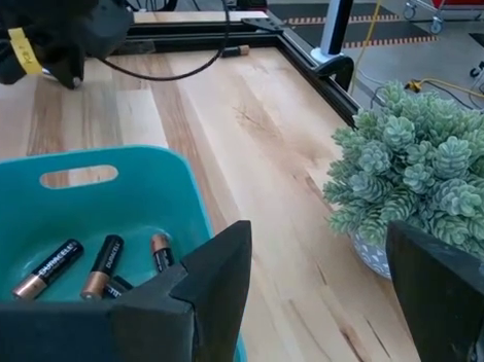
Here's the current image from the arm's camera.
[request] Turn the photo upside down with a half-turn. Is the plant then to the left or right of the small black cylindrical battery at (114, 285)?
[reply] Left.
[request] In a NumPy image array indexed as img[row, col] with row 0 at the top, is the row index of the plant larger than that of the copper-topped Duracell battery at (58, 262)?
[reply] No.
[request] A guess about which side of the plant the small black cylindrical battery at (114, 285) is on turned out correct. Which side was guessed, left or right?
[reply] Left.
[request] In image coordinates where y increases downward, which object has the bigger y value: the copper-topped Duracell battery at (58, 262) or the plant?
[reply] The copper-topped Duracell battery.
